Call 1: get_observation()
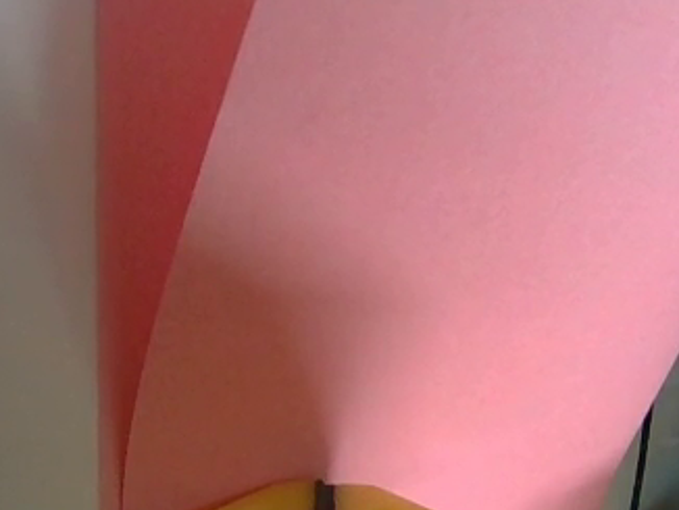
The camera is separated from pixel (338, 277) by 9 cm.
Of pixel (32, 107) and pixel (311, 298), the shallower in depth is pixel (32, 107).
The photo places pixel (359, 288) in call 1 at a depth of 9 cm.
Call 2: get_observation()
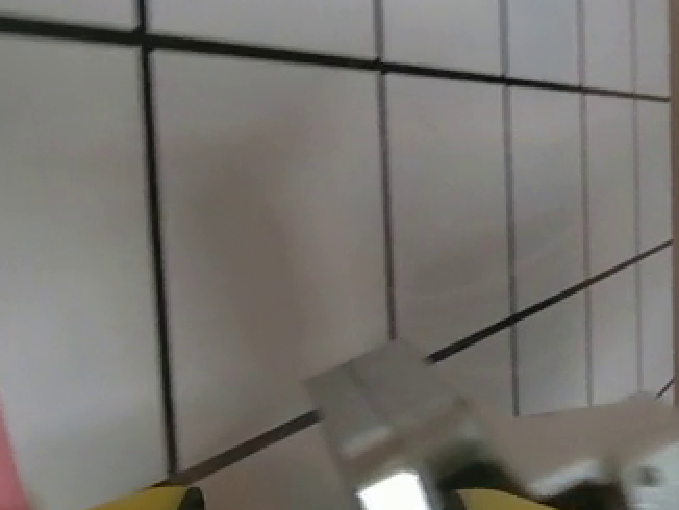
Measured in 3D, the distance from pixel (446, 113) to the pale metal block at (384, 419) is 18 cm.
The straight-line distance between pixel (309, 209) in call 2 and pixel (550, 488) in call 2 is 12 cm.
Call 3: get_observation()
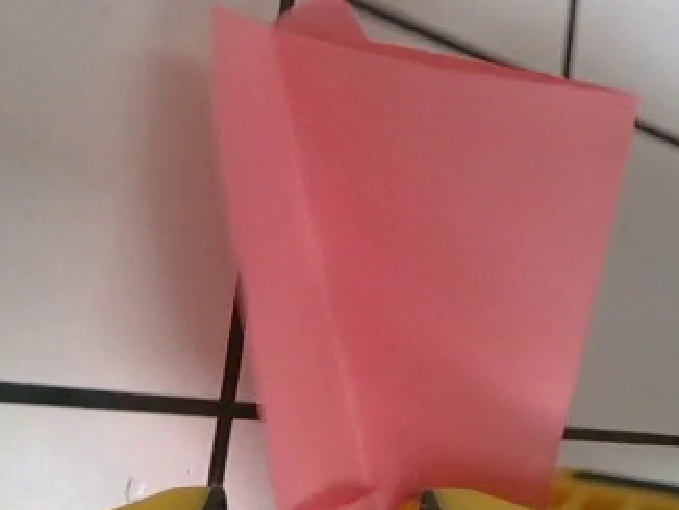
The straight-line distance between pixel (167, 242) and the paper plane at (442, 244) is 6 cm.
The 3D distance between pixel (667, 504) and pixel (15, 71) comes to 15 cm.
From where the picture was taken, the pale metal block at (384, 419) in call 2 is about 14 cm away.
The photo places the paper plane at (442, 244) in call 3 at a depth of 15 cm.
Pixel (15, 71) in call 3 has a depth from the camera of 15 cm.
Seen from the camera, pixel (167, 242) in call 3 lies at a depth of 17 cm.
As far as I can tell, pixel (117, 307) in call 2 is 17 cm from the camera.
